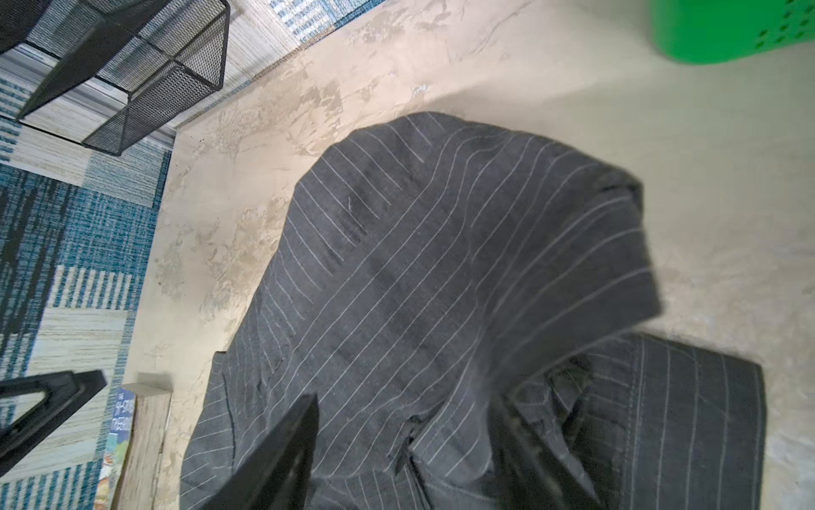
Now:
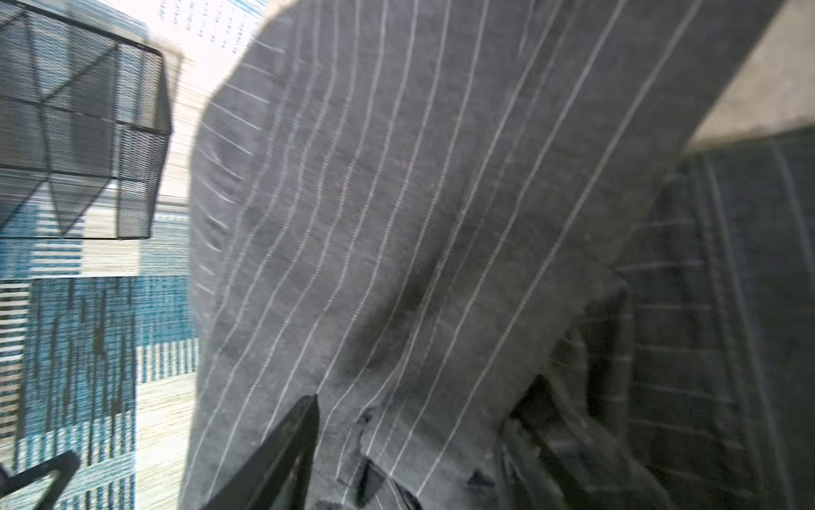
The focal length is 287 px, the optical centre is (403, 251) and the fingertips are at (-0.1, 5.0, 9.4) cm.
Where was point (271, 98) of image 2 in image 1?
[406, 189]
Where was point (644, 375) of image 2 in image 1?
[586, 429]
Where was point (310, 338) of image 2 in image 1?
[409, 359]
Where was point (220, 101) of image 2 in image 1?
[351, 158]
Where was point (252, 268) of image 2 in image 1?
[369, 301]
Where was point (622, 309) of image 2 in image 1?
[586, 394]
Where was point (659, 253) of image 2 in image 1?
[610, 372]
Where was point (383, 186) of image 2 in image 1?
[476, 288]
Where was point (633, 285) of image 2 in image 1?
[594, 383]
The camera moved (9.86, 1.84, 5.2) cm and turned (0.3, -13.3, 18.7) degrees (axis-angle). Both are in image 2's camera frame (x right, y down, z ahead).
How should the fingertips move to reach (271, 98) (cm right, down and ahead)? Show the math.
Same point in image 1: (406, 189)
Lens distortion: small
Without the rotation = (406, 189) rotated by (-0.3, 13.3, -18.7) degrees = (452, 181)
Disparity in x = 452 − 271 = 181 px
Pixels from centre = 452 − 403 = 49 px
Depth = (focal length × move right − pixels from centre × move ahead) / disparity = (287 × 9.86 − 49 × 5.2) / 181 = (2829.82 − 254.8) / 181 = 2575.02 / 181 = 14.2 cm
Right of the camera ≈ -6.6 cm
Down from the camera ≈ -7.1 cm
Offset = (right, down, depth) − fingertips = (-6.6, -7.1, 14.2) − (-0.1, 5.0, 9.4) = (-6.5, -12.1, 4.8) cm
Between the fingers? no
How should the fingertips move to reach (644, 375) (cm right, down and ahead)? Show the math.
Same point in image 1: (586, 429)
Lens distortion: small
Without the rotation = (586, 429) rotated by (-0.3, 13.3, -18.7) degrees = (764, 377)
Disparity in x = 764 − 644 = 120 px
Pixels from centre = 764 − 403 = 361 px
Depth = (focal length × move right − pixels from centre × move ahead) / disparity = (287 × 9.86 − 361 × 5.2) / 120 = (2829.82 − 1877.2) / 120 = 952.62 / 120 = 7.9 cm
Right of the camera ≈ 6.7 cm
Down from the camera ≈ 3.2 cm
Offset = (right, down, depth) − fingertips = (6.7, 3.2, 7.9) − (-0.1, 5.0, 9.4) = (6.8, -1.8, -1.5) cm
Between the fingers? no
